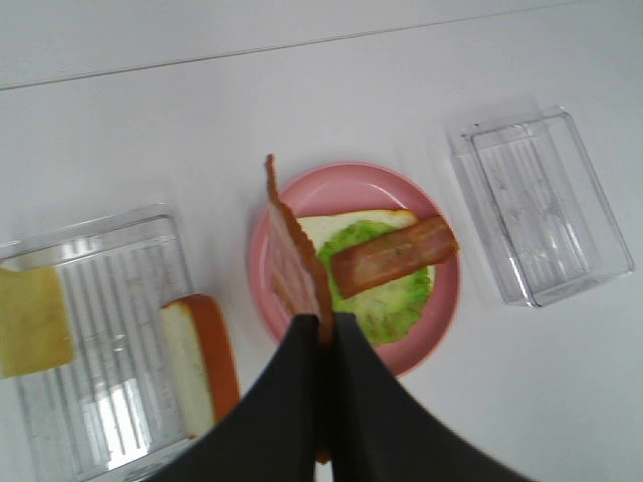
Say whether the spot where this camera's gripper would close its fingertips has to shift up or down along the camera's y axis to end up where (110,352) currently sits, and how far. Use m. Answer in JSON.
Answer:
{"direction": "down", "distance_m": 0.080}

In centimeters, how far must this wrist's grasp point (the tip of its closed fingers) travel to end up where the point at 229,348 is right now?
21.0

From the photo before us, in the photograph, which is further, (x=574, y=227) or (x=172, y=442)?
(x=574, y=227)

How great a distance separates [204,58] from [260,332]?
0.913ft

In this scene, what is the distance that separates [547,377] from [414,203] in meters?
0.229

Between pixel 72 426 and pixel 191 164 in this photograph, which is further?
pixel 191 164

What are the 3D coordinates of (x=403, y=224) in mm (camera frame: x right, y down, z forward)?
(82, 5, 486)

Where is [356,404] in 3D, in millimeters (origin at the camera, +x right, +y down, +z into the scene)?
(6, 29, 79)

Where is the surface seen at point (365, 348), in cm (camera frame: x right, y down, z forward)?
(0.9, 2.6, 9.8)

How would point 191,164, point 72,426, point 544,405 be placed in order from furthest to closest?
point 544,405, point 191,164, point 72,426

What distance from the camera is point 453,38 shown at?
0.591 metres

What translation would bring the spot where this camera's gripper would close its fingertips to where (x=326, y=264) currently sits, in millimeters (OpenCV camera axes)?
(6, 10, 332)

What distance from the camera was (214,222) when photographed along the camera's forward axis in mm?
465

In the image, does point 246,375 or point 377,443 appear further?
point 246,375

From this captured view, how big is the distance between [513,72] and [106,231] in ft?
1.605

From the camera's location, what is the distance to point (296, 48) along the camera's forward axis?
53.3 centimetres

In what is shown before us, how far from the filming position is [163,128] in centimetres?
47.5

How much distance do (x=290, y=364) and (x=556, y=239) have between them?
54.0 centimetres

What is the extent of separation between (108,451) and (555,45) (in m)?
0.658

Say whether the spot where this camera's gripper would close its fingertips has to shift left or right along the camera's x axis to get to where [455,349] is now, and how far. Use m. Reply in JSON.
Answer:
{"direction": "right", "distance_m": 0.136}

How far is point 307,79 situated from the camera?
52.7cm

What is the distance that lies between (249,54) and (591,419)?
1.704 ft

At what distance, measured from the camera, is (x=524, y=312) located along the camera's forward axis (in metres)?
0.528

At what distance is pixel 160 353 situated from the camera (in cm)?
42.6

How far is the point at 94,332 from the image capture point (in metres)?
0.417

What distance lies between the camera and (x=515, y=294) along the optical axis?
0.527m

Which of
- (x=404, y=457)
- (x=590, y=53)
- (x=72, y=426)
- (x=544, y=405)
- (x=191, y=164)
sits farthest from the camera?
(x=590, y=53)
